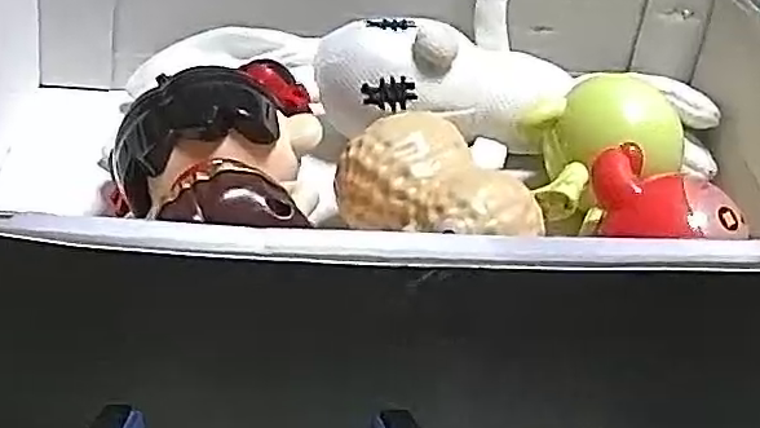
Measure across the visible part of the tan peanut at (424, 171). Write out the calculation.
Physical size ≈ 5.3 cm
Edge pixels: (336, 168), (513, 174)
Size in pixels = √((513 - 336)² + (174 - 168)²) = 177 px
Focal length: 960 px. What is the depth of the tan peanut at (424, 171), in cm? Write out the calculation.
Distance from the camera = focal length × physical size / size in pixels = 960 × 5.3 / 177 = 28.7 cm
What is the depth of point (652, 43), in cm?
36.2
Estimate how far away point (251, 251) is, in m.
0.192
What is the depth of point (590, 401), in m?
0.218
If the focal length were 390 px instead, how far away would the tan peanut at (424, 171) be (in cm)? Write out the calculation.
Distance from the camera = focal length × physical size / size in pixels = 390 × 5.3 / 177 = 11.7 cm
